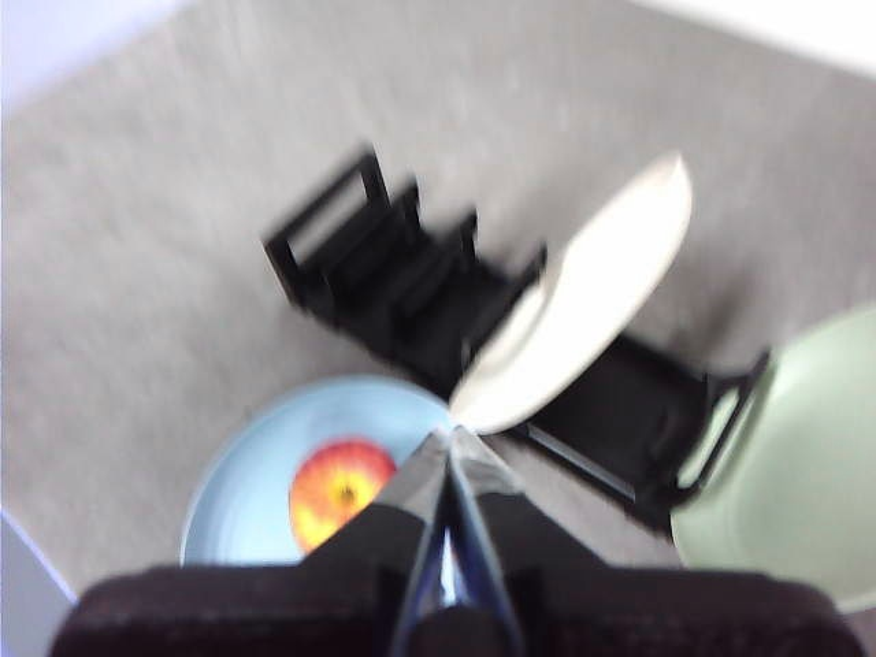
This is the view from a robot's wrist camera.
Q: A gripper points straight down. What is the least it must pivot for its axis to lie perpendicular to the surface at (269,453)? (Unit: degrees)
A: 33
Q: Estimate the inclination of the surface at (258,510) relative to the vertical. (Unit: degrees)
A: 80
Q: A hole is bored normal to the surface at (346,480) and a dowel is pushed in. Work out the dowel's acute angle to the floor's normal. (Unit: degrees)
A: 22
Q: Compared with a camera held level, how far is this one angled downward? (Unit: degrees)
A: 57
